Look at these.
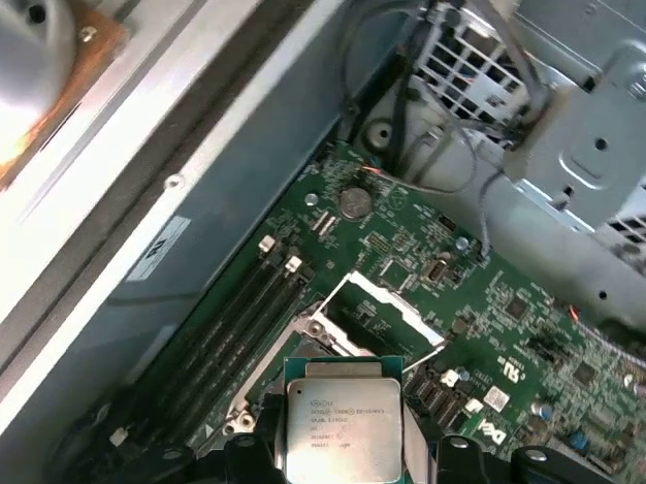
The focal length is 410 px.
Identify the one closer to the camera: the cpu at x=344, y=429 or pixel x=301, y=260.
the cpu at x=344, y=429
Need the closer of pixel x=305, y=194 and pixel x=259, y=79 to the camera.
pixel x=259, y=79
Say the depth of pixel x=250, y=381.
roughly 9.9in
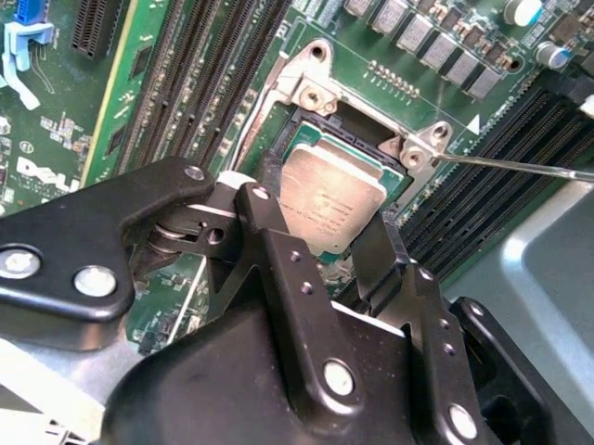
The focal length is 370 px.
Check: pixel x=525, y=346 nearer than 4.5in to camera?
no
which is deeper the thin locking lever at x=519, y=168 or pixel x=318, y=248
pixel x=318, y=248
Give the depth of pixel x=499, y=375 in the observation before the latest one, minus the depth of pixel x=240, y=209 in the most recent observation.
5.9in
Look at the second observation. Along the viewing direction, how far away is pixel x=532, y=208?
roughly 6.5in
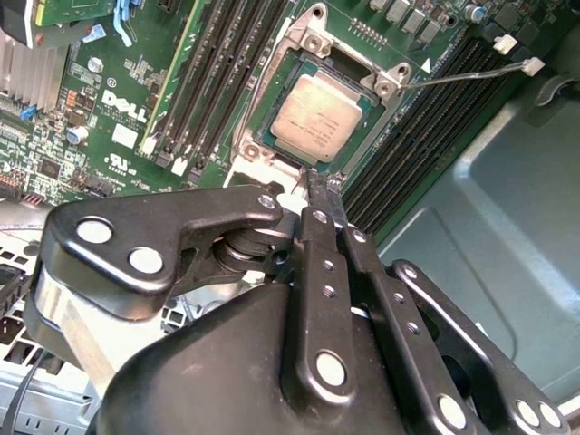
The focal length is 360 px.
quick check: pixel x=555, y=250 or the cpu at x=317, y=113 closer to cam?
pixel x=555, y=250
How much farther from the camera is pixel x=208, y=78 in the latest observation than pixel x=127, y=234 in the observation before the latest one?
4.7in
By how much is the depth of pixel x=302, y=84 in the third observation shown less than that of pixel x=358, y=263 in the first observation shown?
2.7in
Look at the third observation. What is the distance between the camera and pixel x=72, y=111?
roughly 8.1in
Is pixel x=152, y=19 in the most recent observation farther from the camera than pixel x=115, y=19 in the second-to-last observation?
yes
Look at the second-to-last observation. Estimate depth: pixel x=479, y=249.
roughly 6.9in
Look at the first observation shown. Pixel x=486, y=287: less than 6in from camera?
no
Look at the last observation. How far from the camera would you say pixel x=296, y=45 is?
roughly 7.5in
